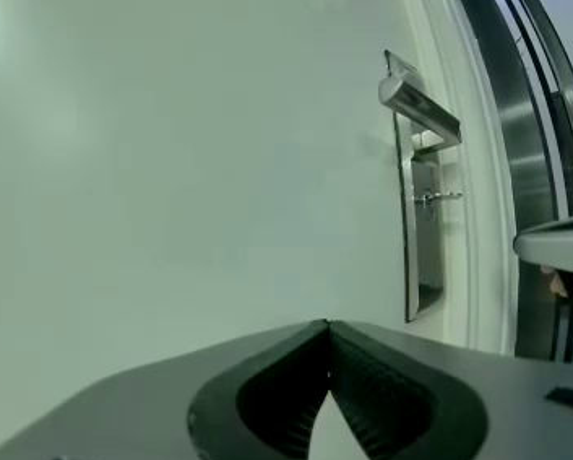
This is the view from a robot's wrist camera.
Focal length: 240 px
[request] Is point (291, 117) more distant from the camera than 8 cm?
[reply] yes
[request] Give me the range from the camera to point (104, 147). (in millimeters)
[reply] 133 mm
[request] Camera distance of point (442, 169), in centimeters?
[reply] 27.4 cm
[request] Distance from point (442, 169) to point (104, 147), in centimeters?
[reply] 35.0 cm
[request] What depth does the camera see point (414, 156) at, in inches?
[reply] 9.8 in
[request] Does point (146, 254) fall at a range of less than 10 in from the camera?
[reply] yes
